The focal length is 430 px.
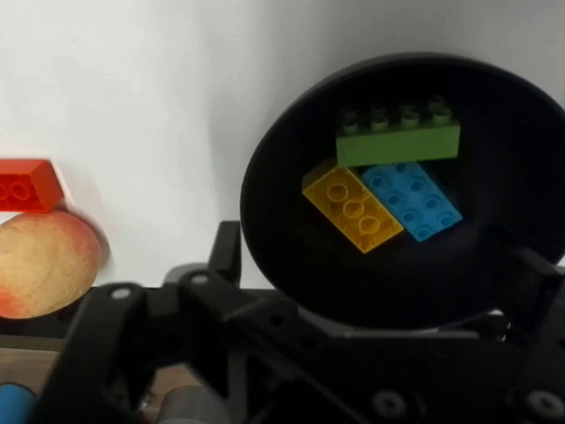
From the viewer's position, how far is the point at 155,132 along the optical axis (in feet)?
0.917

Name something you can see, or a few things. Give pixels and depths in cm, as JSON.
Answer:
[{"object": "flat blue block", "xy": [414, 201], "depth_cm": 25.2}, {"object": "black bowl", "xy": [534, 177], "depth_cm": 22.3}, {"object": "peach-orange ball", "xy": [37, 265], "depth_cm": 27.8}, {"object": "red block", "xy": [5, 185], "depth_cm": 29.1}, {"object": "green block", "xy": [399, 144], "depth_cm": 21.8}, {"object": "yellow block", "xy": [352, 208], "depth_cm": 26.0}]

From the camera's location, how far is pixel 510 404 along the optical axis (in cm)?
7.2

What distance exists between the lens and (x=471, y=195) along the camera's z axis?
10.26 inches

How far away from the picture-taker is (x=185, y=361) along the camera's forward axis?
116 mm

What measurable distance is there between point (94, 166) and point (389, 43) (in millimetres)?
208

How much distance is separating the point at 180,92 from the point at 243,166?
61mm

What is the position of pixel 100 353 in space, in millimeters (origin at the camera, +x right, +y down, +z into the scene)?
(-36, 28, 86)

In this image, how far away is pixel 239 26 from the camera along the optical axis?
236 millimetres

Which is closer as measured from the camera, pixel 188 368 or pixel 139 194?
pixel 188 368

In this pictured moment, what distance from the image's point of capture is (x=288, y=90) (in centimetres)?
25.5

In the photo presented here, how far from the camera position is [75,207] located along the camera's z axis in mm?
323

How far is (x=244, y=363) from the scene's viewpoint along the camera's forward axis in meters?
0.096

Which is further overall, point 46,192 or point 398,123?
point 46,192

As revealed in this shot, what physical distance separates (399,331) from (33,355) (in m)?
0.563

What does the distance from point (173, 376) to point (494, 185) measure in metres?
0.499

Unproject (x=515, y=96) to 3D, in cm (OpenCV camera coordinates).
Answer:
(10.7, -5.3, 20.1)

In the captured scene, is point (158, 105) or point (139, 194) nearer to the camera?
point (158, 105)
